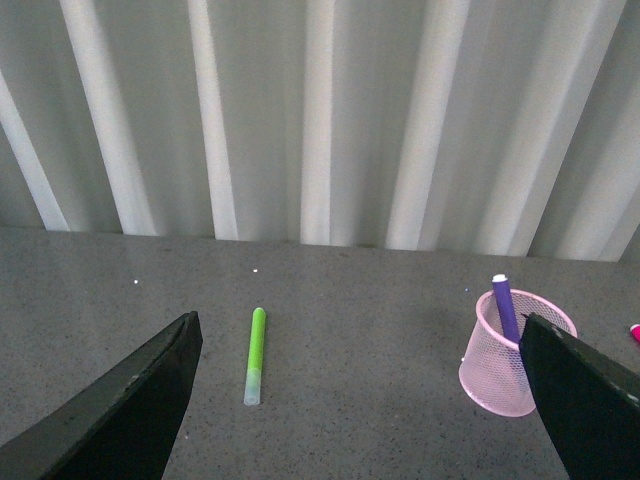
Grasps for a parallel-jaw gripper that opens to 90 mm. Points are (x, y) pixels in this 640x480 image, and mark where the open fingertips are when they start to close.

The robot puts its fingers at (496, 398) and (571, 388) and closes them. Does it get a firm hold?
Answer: No

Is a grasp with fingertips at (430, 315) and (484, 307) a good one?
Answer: No

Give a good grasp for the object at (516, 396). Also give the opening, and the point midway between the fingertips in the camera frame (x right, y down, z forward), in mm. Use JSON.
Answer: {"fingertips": [[464, 325], [530, 317]], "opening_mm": 73, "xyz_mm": [174, 74, 388]}

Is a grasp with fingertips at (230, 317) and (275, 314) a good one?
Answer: No

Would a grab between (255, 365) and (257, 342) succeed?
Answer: No

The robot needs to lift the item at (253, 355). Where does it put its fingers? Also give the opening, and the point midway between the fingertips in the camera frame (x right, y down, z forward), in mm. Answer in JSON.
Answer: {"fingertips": [[240, 353], [272, 353]], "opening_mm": 37, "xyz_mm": [-72, 123, 454]}

